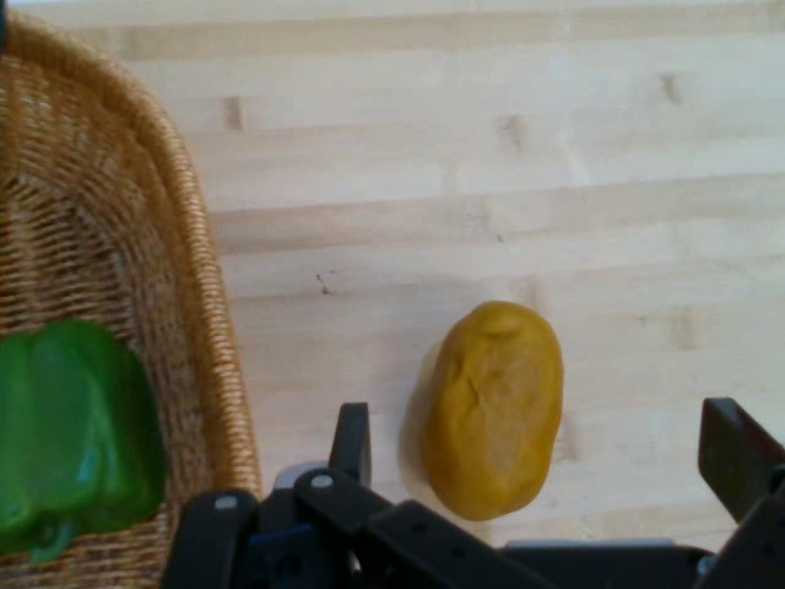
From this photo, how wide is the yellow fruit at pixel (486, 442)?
5.1 centimeters
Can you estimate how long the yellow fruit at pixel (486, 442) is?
9.2 centimeters
